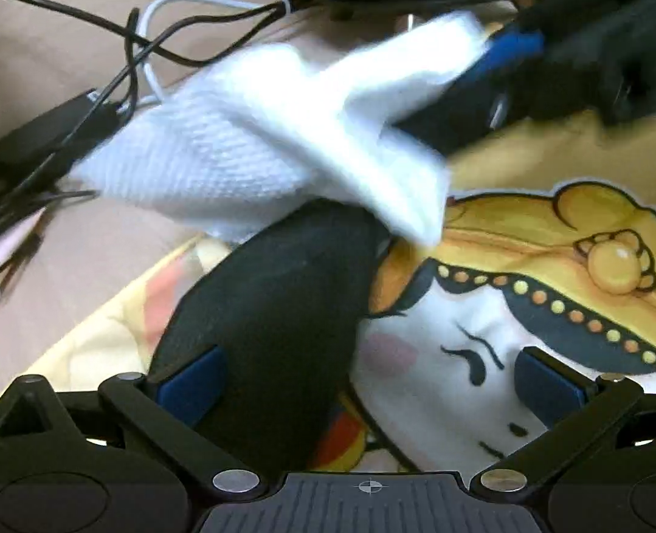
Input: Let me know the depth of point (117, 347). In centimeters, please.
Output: 19.4 centimetres
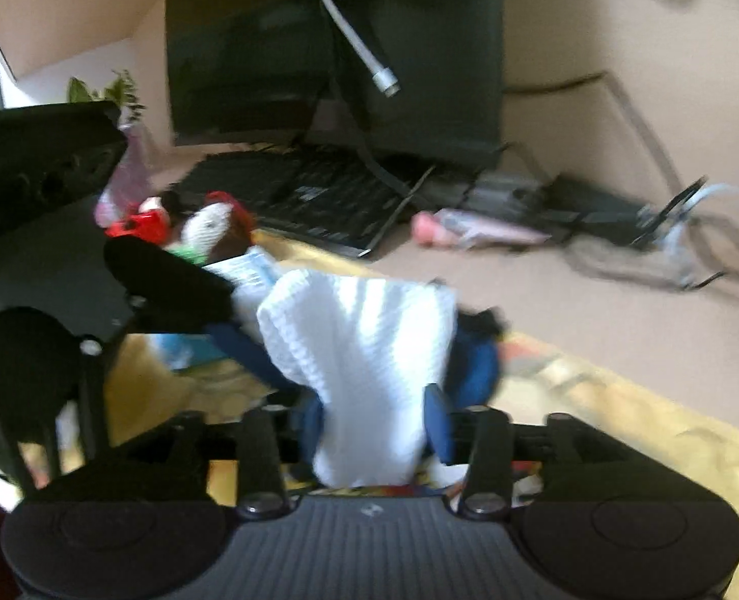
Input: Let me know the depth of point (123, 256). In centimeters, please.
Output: 16.1 centimetres
